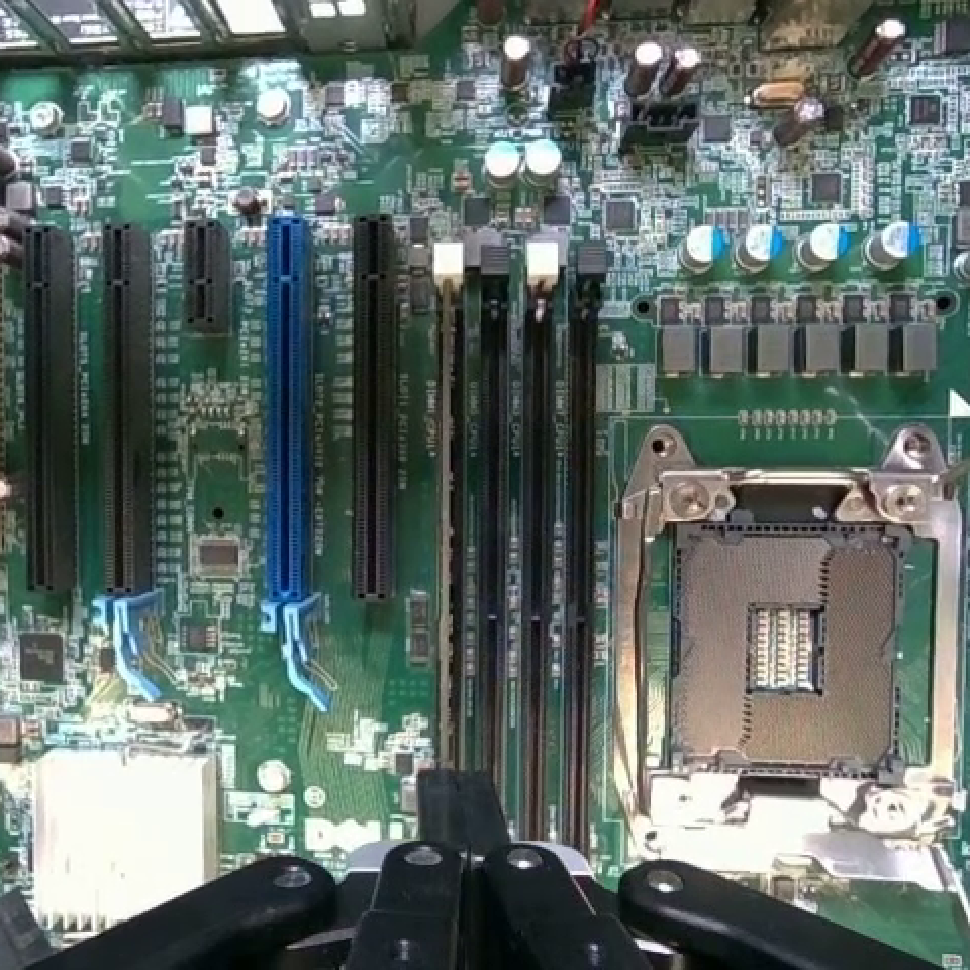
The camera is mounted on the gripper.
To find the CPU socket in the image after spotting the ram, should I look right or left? Right
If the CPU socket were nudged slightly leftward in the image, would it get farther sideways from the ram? No
